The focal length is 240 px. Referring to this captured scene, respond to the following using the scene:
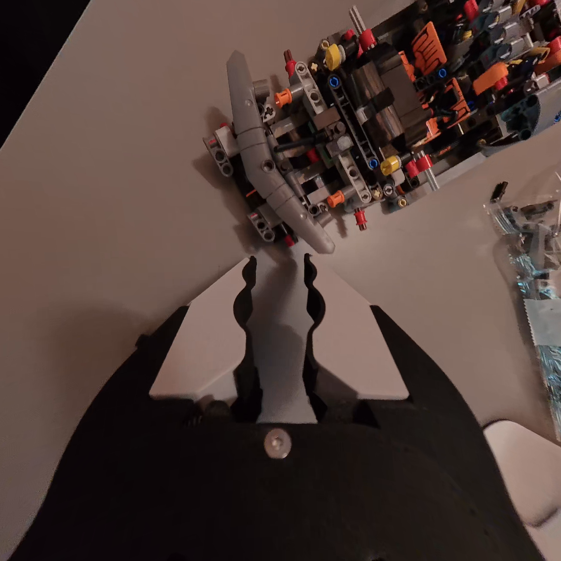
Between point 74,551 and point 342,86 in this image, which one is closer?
point 74,551

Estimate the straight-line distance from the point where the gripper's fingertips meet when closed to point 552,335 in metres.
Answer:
0.22

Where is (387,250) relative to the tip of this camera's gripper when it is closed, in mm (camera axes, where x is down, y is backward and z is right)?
(-8, -24, 80)

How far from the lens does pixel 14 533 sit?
14.5 cm

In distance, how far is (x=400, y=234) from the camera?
0.18m

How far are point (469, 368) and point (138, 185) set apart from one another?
28.1cm

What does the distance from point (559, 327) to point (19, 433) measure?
380mm

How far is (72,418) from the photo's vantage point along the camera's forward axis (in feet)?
0.48

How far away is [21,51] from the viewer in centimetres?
13.4

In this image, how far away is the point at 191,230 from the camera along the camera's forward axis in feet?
0.51

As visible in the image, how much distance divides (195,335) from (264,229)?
79 mm

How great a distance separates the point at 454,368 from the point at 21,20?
14.32 inches

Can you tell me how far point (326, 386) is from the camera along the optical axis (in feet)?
0.23

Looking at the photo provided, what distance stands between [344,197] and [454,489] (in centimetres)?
13.2

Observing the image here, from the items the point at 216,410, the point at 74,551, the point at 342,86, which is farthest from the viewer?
the point at 342,86

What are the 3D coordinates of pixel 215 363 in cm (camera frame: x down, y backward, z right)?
(2.5, -7.1, -2.0)

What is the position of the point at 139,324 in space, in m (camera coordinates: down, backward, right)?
(0.028, -0.152, -0.091)

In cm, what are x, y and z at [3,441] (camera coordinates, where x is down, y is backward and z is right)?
(9.7, -14.2, -16.6)

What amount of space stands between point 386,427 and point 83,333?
174mm

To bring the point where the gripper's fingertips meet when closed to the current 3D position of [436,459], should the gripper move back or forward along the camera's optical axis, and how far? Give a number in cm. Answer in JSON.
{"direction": "back", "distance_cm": 10.2}

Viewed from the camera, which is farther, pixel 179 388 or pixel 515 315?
pixel 515 315

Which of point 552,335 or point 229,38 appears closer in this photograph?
point 229,38

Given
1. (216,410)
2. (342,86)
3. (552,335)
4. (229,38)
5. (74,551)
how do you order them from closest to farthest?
(74,551)
(216,410)
(342,86)
(229,38)
(552,335)

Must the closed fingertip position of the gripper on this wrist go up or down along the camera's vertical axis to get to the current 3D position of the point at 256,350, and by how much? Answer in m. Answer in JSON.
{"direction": "down", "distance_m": 0.064}

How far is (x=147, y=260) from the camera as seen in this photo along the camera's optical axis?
0.15 meters

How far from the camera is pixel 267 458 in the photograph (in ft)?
0.15

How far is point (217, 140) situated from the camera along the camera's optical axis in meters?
0.13
